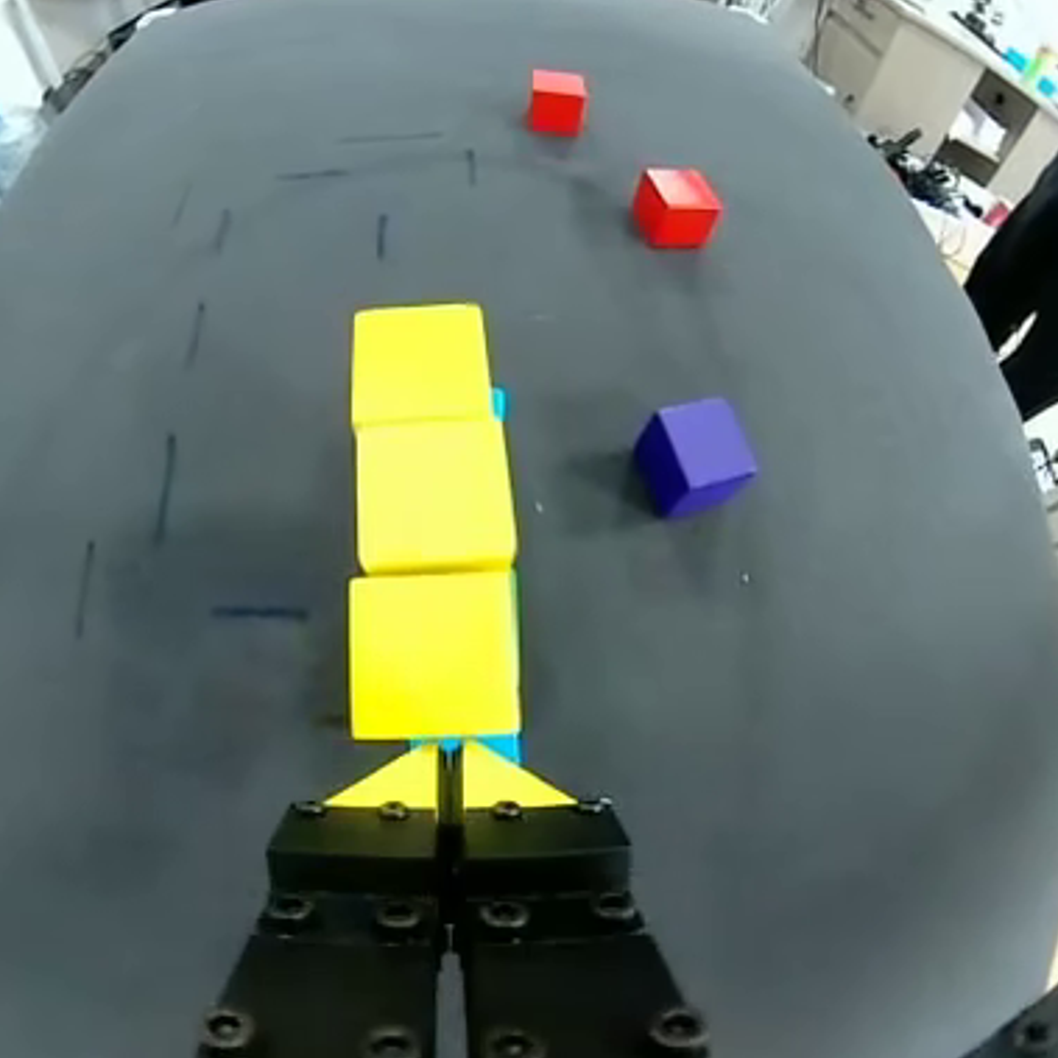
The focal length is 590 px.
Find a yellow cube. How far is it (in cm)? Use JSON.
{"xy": [431, 637], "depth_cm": 10.7}
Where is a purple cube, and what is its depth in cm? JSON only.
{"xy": [690, 453], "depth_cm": 18.4}
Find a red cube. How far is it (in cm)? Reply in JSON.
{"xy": [679, 210], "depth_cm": 23.1}
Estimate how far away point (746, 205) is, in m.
0.27
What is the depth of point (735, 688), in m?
0.19
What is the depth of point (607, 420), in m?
0.22
